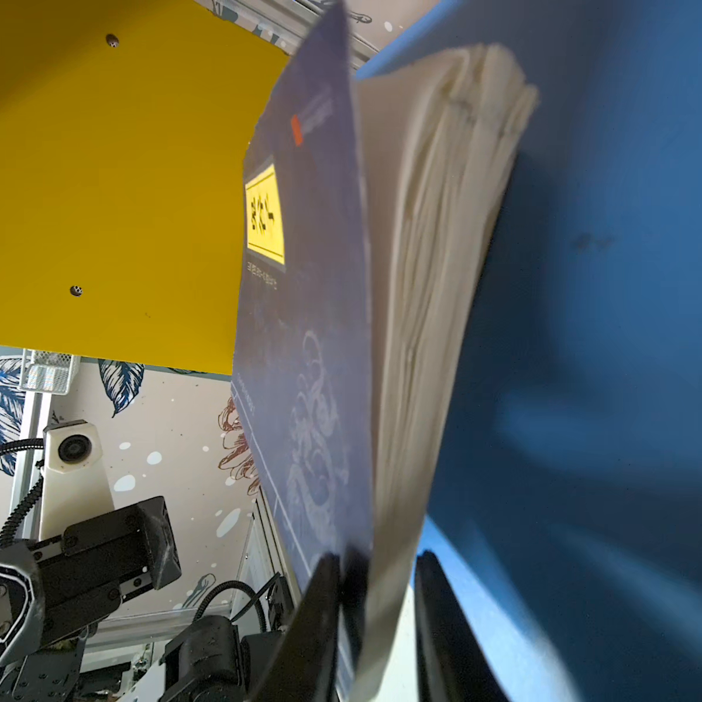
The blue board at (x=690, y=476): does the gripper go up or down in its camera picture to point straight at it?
Up
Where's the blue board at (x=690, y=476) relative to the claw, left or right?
Right
